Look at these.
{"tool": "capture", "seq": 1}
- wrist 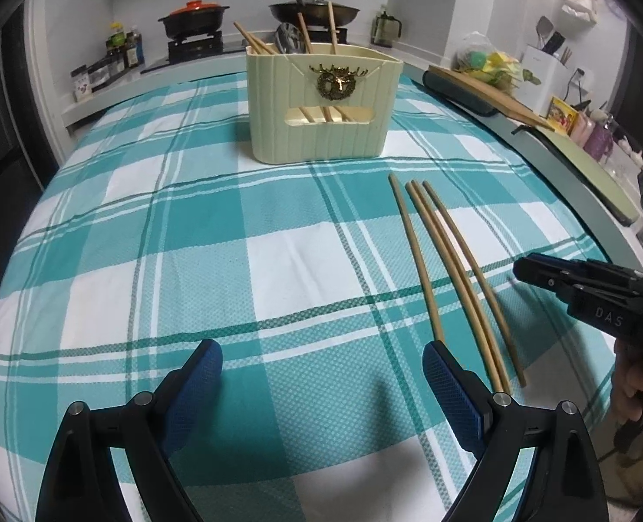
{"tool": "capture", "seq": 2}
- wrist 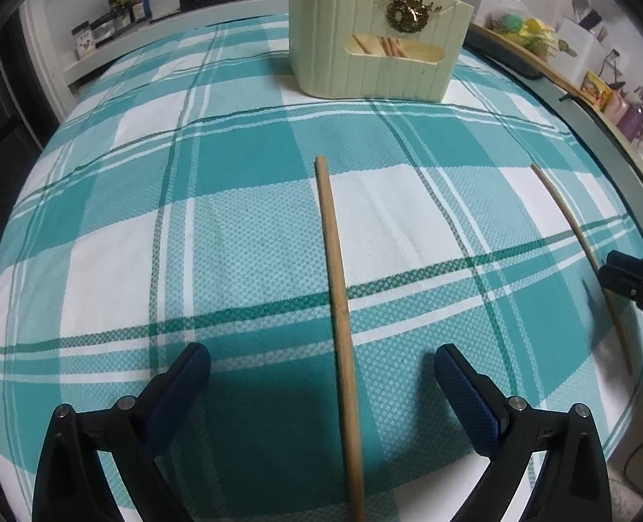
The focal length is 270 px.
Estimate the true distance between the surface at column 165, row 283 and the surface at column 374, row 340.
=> 109 millimetres.
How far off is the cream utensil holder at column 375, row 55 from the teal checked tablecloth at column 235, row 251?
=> 200 millimetres.
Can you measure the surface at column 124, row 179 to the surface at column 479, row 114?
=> 357 millimetres.
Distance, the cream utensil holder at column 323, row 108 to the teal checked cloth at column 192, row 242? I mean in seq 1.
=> 182 millimetres.
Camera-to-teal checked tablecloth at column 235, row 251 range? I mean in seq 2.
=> 134 millimetres.
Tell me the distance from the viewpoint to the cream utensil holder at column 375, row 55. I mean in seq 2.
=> 178 millimetres.
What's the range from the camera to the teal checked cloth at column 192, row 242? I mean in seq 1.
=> 203 millimetres.
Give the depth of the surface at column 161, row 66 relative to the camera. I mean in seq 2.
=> 283 millimetres.
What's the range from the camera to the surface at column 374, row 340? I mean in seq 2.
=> 116 millimetres.
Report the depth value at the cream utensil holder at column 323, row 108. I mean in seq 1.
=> 244 millimetres.
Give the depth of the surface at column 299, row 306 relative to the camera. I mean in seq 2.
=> 122 millimetres.
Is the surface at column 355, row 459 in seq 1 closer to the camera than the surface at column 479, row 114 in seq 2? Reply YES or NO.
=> YES.
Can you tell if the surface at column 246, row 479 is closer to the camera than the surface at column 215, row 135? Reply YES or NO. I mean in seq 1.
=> YES.
